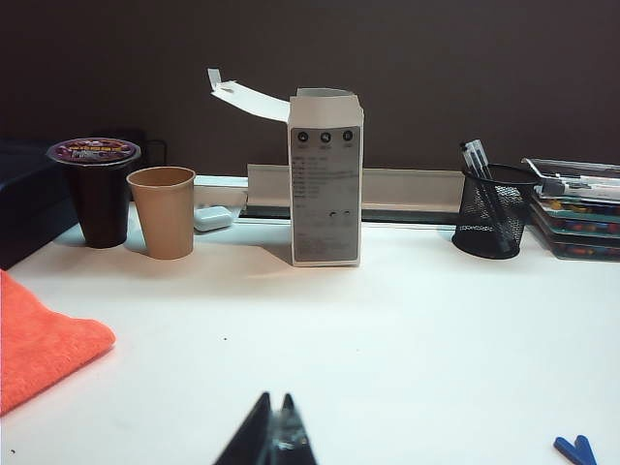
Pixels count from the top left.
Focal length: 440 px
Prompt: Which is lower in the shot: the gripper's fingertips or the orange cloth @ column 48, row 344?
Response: In the shot, the gripper's fingertips appear lower than the orange cloth @ column 48, row 344.

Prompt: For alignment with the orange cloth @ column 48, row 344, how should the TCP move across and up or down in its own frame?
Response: It's 20.3 cm left and 16.4 cm down.

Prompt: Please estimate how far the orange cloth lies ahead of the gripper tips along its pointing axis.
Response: 19.4 cm ahead.

